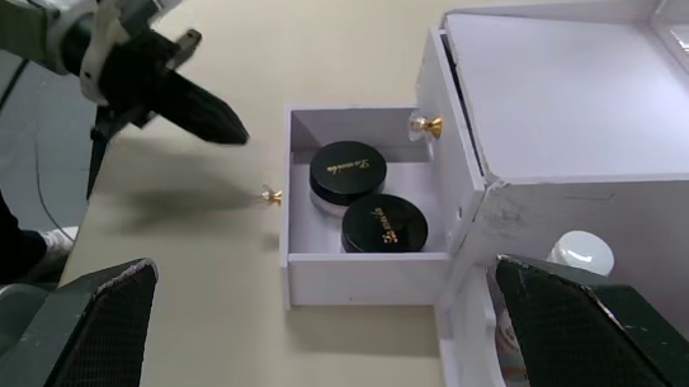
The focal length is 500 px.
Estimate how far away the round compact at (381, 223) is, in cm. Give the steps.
Physical size ≈ 5.0 cm
Edges: (343, 223), (426, 223)
Size in pixels = 426 − 343 = 83 px
Distance = focal length × physical size ÷ size in pixels = 500 × 5.0 ÷ 83 = 30.1 cm
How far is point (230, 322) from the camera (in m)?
0.295
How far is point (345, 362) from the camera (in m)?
0.278
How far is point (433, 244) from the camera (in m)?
0.320
